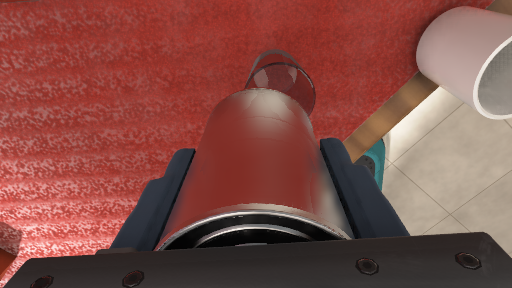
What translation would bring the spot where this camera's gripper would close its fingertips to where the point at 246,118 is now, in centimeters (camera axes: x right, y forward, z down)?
(-0.5, -3.2, -1.9)

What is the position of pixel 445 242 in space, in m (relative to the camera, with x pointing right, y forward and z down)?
(0.042, 0.071, 0.022)

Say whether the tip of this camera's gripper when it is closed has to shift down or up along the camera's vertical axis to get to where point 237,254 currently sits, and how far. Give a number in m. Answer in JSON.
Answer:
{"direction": "down", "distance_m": 0.017}

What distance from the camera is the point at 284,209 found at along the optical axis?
75 mm

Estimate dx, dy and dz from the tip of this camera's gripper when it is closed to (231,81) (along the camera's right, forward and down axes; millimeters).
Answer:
(-29, 190, -78)

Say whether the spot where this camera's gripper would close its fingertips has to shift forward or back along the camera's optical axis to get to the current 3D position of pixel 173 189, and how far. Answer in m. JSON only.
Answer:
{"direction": "back", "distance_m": 0.037}

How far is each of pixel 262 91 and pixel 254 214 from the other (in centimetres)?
10.4

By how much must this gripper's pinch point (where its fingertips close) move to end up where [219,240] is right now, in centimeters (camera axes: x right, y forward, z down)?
(-1.1, -8.1, 1.7)

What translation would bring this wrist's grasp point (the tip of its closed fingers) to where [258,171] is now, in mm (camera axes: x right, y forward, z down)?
(-1, -72, 0)

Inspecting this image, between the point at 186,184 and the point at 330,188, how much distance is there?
1.86 inches

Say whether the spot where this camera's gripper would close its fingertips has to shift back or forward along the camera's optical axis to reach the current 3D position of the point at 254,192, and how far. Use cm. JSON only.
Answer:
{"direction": "back", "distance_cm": 8.2}

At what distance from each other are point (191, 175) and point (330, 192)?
46 mm

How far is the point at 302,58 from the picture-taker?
1.121 ft

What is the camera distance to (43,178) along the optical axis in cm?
41.2

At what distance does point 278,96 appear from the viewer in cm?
16.5

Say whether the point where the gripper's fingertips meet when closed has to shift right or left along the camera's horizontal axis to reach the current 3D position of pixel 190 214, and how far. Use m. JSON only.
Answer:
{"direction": "left", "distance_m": 0.018}

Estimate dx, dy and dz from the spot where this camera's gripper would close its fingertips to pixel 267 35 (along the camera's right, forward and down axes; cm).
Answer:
(1.1, 16.8, -12.2)

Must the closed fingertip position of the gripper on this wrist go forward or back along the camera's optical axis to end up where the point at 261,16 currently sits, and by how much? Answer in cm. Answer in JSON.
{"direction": "forward", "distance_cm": 16.1}

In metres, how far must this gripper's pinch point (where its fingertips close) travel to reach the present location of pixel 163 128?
0.244

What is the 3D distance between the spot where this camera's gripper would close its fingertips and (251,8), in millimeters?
214
